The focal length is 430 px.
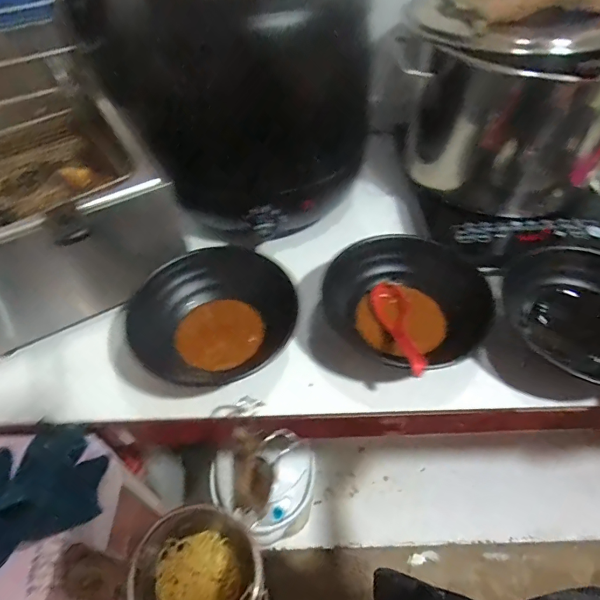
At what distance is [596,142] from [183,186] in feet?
2.46

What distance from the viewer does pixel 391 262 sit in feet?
1.84

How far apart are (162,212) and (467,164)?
19.64 inches

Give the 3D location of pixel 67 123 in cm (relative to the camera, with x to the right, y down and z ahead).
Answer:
(-34.1, -26.0, 63.5)

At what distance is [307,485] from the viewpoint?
0.90m

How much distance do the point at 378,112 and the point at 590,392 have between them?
1.810 feet

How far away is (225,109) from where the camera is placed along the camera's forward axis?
1.647 feet

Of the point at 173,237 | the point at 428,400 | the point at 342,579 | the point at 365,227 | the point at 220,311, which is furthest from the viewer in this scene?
the point at 342,579

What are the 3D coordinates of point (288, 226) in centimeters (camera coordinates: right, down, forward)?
(-1.6, -10.1, 59.6)

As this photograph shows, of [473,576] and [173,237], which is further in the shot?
[473,576]

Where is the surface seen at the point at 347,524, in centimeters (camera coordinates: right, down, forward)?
(13.1, 61.6, 118.8)

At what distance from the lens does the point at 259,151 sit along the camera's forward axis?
534mm

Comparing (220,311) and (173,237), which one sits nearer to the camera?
(220,311)

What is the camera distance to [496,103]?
718 millimetres

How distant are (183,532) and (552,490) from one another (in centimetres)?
112.7

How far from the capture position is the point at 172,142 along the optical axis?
0.55 meters

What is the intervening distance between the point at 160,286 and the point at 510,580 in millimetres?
1200

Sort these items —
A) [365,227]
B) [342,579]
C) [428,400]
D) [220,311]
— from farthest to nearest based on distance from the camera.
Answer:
1. [342,579]
2. [365,227]
3. [220,311]
4. [428,400]

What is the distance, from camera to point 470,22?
20.57 inches

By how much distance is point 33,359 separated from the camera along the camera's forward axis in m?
0.54

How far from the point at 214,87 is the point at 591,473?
1.40 m

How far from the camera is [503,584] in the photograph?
3.675 ft

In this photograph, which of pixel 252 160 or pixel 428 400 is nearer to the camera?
pixel 428 400
